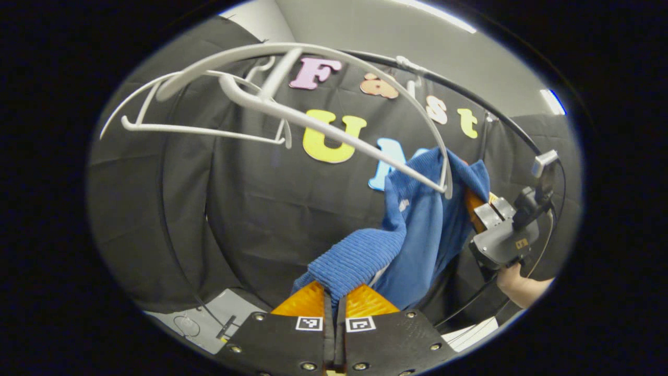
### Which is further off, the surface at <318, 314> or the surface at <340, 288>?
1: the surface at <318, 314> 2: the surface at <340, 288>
2

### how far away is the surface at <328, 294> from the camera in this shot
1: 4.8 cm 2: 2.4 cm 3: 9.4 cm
3

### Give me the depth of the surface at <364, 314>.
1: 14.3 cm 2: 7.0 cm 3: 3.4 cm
2

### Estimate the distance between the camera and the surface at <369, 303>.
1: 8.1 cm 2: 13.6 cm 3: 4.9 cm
1

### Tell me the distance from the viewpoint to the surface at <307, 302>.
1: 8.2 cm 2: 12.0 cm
1

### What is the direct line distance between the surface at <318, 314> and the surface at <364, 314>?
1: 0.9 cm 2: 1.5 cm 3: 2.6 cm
3

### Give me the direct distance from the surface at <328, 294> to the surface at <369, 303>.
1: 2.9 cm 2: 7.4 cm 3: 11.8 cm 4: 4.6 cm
1

